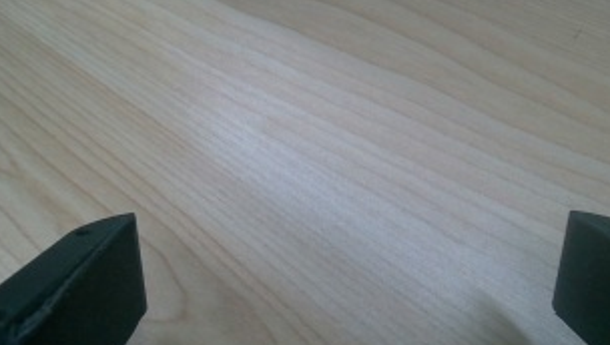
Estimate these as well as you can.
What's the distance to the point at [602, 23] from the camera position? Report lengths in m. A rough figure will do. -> About 0.18m
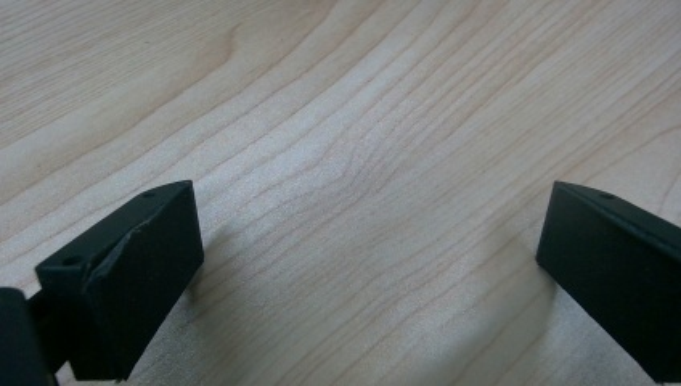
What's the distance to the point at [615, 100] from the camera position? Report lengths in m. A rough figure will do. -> About 0.15m
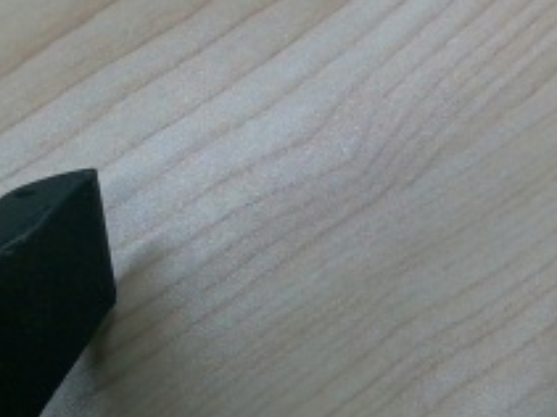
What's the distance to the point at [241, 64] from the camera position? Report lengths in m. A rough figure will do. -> About 0.15m
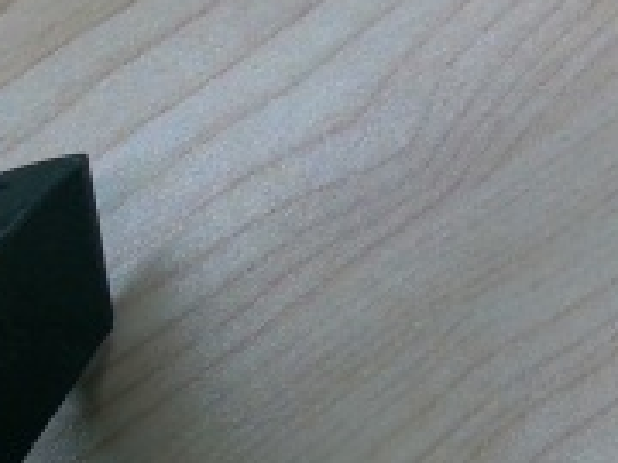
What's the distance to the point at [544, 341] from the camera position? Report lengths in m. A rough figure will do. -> About 0.12m
